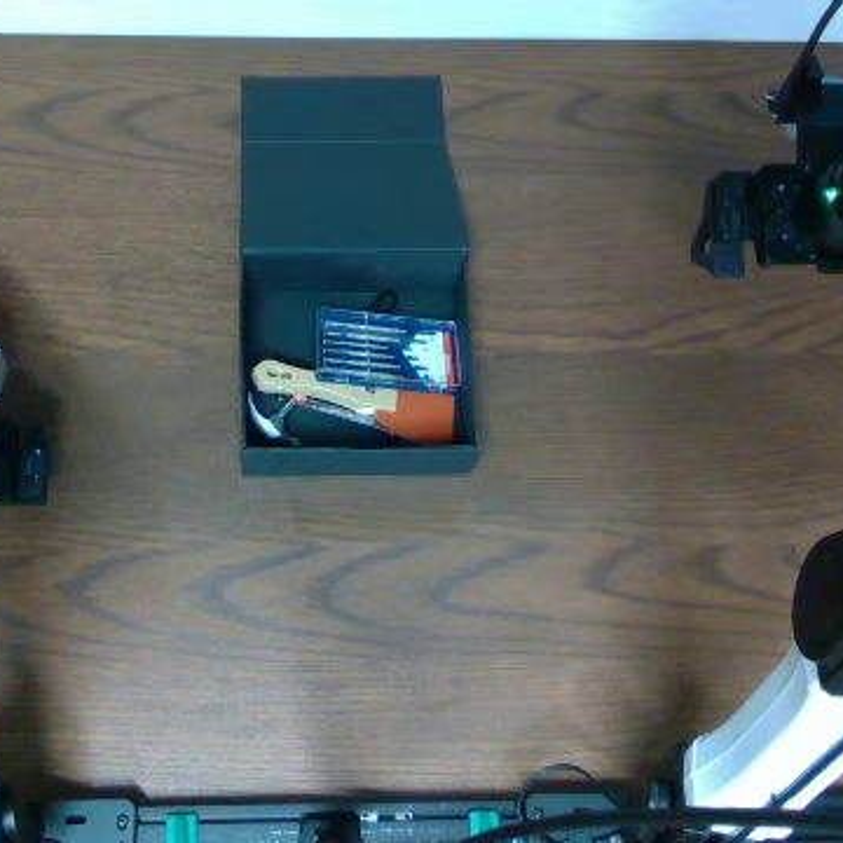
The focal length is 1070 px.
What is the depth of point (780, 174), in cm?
68.4
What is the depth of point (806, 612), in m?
0.54
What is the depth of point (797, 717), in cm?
57.0
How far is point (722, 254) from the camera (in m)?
0.70
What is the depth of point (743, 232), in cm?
70.0
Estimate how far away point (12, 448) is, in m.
0.83
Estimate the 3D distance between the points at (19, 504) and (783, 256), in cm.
57.5
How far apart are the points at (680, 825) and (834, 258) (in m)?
0.38
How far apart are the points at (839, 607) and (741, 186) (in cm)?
31.5
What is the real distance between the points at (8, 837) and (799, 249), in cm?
63.5
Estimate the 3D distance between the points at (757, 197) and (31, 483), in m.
0.56
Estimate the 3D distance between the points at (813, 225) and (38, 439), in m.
0.58
